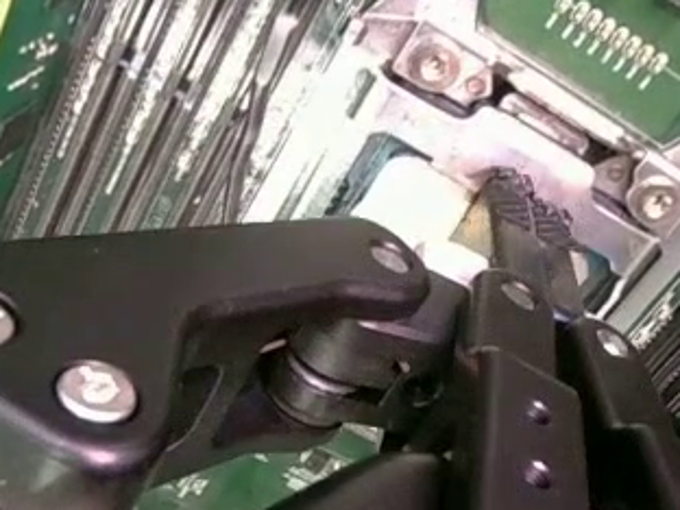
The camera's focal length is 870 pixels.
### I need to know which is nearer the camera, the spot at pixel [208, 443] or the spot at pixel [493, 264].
The spot at pixel [208, 443].

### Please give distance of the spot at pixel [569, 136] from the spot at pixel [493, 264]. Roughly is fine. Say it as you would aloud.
Three centimetres.

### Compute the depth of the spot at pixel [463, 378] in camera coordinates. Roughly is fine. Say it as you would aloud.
Ten centimetres.

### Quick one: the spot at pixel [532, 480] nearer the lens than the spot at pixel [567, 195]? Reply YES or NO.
YES.

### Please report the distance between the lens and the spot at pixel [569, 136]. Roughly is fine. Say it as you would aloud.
Fifteen centimetres.

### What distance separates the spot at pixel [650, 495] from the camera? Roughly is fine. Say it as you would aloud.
Nine centimetres.

